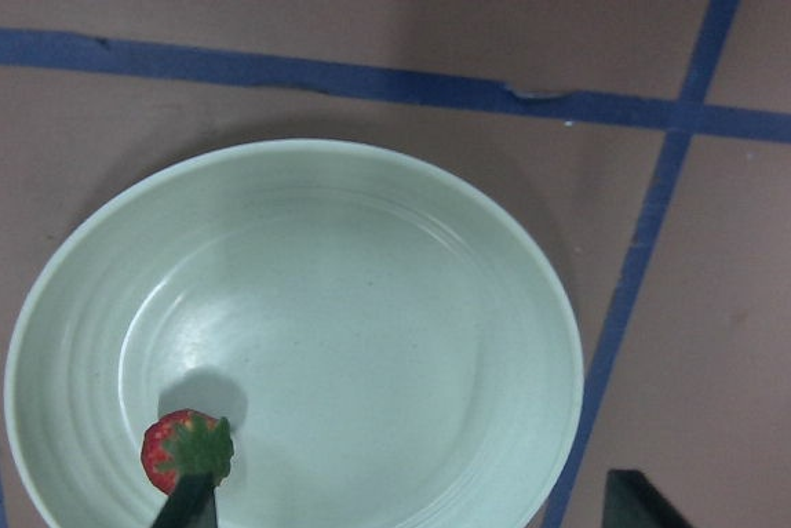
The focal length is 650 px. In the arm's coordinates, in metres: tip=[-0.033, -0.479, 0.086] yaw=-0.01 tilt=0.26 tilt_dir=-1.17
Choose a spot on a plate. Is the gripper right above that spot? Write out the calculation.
Plate: pixel (328, 295)
Where the gripper would land: (373, 338)
Error right in the picture ≈ -0.015 m
Error up in the picture ≈ 0.018 m
Picture right, in the arm's axes = (cos(yaw), sin(yaw)) = (cos(-0.01), sin(-0.01)) = (1.000, -0.010)
Picture up, in the arm's axes = (-sin(yaw), cos(yaw)) = (0.010, 1.000)
Move = error right × picture right + error up × picture up = -0.015 × (1.000, -0.010) + 0.018 × (0.010, 1.000) = (-0.015, 0.018) m
New position = tip + move = (-0.033, -0.479) + (-0.015, 0.018) = (-0.048, -0.461) m
Distance to move = √((-0.015)² + 0.018²) = 0.023 m
Lined up (within 0.02 m)? 0.023 ≥ 0.02, so no
